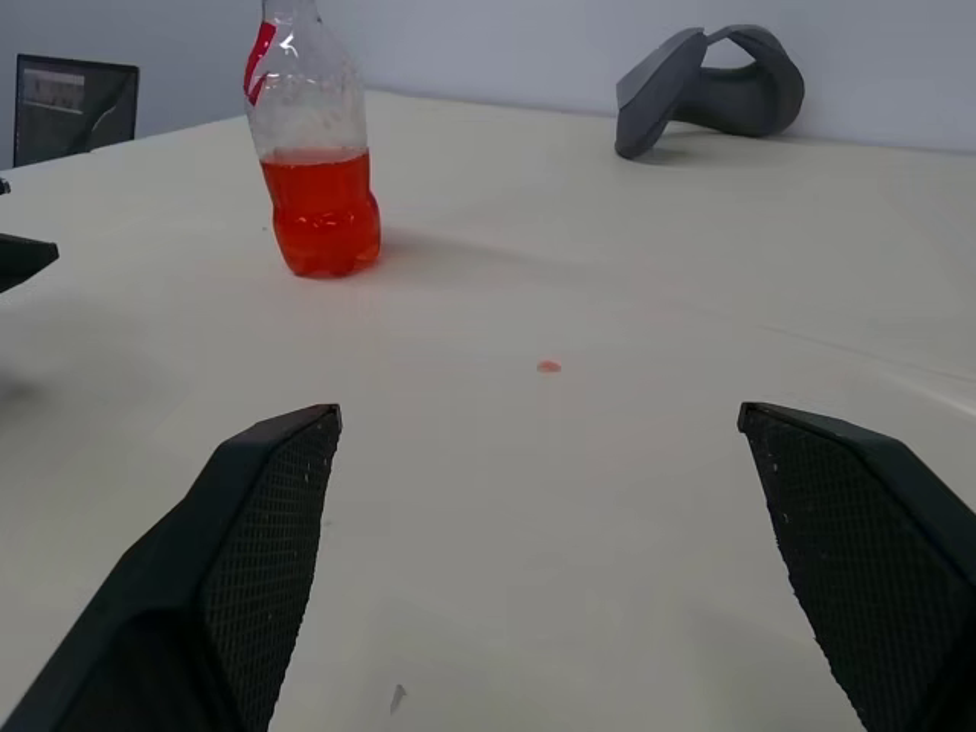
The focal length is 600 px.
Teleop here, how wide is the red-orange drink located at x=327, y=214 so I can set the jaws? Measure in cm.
5.6 cm.
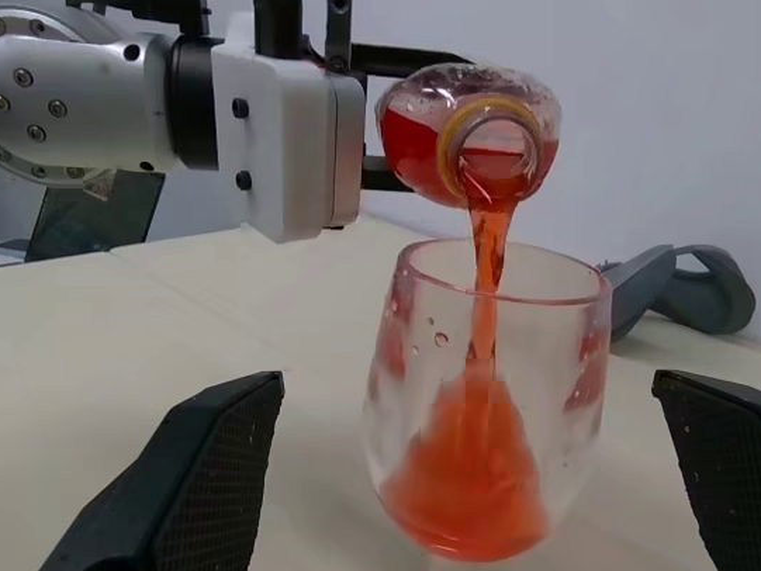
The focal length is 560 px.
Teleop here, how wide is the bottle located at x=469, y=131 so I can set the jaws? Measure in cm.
5.3 cm.
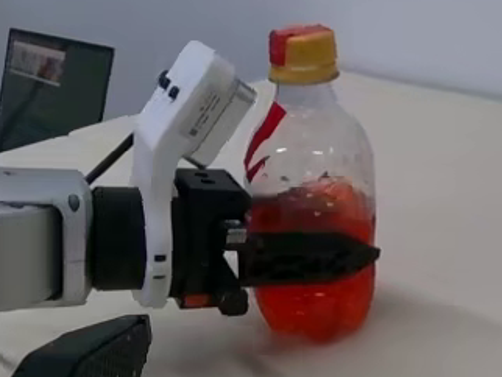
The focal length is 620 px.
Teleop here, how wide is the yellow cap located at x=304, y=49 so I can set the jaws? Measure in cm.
2.9 cm.
